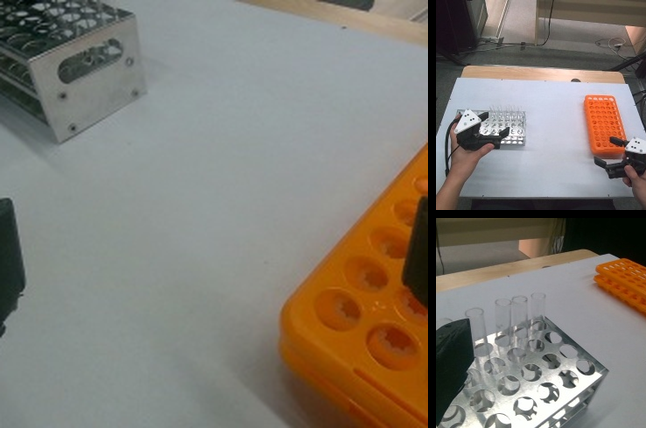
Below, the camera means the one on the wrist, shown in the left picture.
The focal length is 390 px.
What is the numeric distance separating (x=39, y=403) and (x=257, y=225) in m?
0.157

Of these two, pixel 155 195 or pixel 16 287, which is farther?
pixel 155 195

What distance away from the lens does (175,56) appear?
414 mm

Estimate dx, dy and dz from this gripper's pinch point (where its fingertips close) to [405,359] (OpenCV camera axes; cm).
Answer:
(6.9, 4.6, 3.3)

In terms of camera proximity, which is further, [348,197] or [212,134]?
[212,134]

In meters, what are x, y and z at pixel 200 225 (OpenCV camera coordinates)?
(-0.009, 0.008, 0.254)

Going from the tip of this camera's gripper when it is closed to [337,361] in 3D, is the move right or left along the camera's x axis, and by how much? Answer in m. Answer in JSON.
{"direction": "right", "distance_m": 0.045}

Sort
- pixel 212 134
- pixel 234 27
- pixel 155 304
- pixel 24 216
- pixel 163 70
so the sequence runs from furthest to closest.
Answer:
1. pixel 234 27
2. pixel 163 70
3. pixel 212 134
4. pixel 24 216
5. pixel 155 304

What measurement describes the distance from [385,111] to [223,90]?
14.0 centimetres

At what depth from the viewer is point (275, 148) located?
303 mm

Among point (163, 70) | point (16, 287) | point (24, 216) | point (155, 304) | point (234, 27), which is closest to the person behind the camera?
point (16, 287)

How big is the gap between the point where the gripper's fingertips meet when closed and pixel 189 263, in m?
0.124

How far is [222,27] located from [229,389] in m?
0.406

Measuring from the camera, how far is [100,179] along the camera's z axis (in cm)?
28.7

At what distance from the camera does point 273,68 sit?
386 millimetres

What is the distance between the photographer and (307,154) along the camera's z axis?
0.973ft

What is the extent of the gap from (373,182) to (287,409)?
0.164 m

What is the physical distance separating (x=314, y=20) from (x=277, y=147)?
0.238m

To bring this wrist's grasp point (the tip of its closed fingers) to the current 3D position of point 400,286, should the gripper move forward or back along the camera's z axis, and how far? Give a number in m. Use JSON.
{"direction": "forward", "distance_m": 0.052}

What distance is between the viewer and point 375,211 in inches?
7.57

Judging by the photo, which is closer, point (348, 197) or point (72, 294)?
point (72, 294)

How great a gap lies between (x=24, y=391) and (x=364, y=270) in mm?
172

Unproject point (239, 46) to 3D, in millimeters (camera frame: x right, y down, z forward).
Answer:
(27, -180, 421)

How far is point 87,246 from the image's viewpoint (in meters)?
0.244

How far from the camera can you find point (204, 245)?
24.3 cm

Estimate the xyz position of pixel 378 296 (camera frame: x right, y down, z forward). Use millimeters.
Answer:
(66, 33, 161)

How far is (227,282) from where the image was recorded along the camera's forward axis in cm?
22.4
